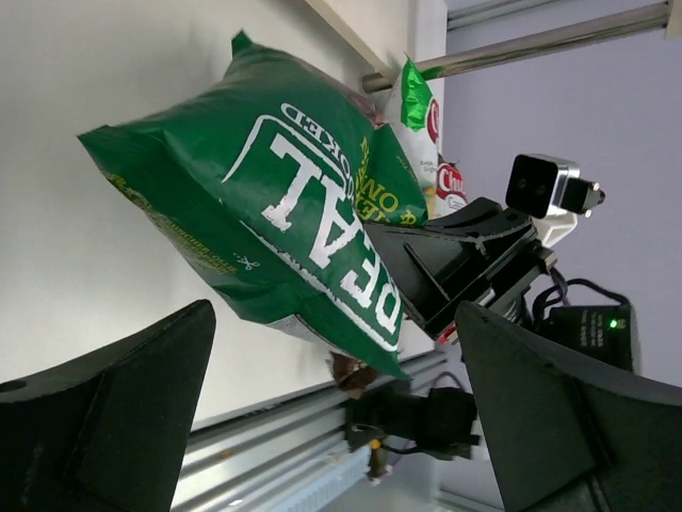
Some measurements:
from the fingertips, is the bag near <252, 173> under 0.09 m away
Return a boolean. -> true
